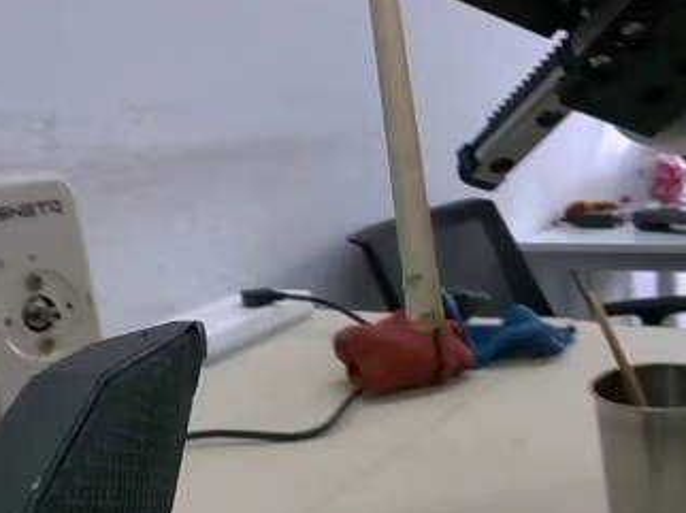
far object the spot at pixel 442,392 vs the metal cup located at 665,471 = the spot at pixel 442,392
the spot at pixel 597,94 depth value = 0.192 m
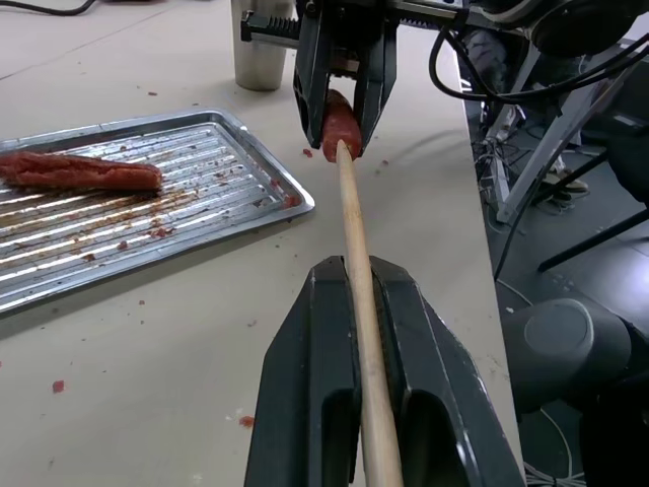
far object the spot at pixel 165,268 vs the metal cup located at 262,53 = the metal cup located at 262,53
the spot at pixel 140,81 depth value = 0.383 m
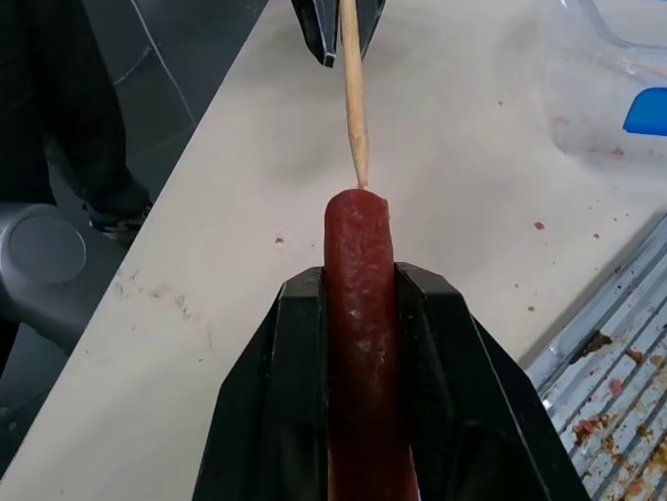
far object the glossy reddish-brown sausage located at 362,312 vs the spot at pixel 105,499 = the spot at pixel 105,499
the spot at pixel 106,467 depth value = 0.146 m
